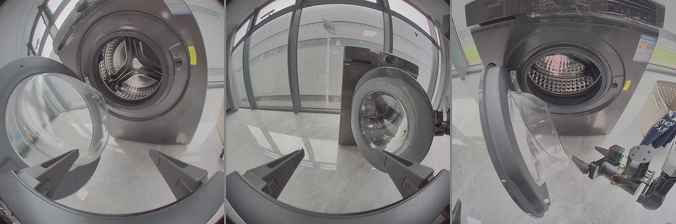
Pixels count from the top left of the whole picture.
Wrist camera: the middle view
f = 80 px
Query: Camera-to-spot at pixel <324, 68> range in mm? No need to be exact.
Result: Estimated at 1075 mm.
Query: Now find how far the spot at pixel <284, 85> is from the spot at pixel <326, 86>. (in mm) No need to be exact.
Result: About 810 mm apart.
Query: is the camera less than 600 mm away from the spot at pixel <303, 73>
Result: No.
Query: Depth reading at the spot at pixel <292, 96> in mm? No need to be exact.
Result: Depth: 1158 mm.
Query: If I'm looking through this camera, how far away is the spot at pixel <315, 84> in mm? No need to be exact.
Result: The camera is 1204 mm from the spot at pixel <315, 84>.
Query: What distance separates the spot at pixel <326, 86> from the camera in mm? No need to be exact.
Result: Roughly 1212 mm from the viewpoint.
Query: Estimate the camera's range to the spot at pixel <284, 85>. (in mm) No need to be exact.
Result: Somewhere near 1182 mm.
Query: I want to know how far the spot at pixel <320, 81> is from the camera. (in mm) No need to be exact.
Result: Somewhere near 1177 mm.
